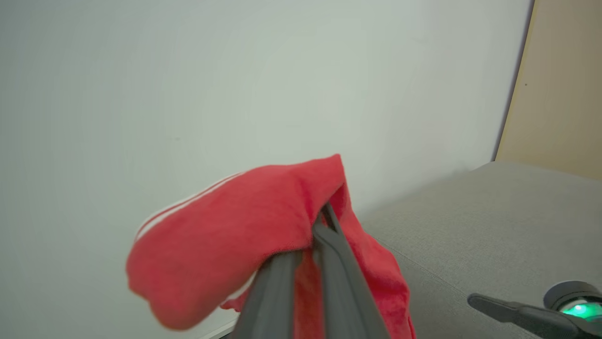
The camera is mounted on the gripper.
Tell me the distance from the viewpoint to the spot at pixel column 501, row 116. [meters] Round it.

It's 1.33 meters away.

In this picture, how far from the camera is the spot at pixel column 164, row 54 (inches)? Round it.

16 inches, roughly.

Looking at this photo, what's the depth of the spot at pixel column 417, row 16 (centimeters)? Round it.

Approximately 71 centimeters.

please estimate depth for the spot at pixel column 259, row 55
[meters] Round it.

0.49 meters from the camera.

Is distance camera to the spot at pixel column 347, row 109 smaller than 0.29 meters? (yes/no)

no

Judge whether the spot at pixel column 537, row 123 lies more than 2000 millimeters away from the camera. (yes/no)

no

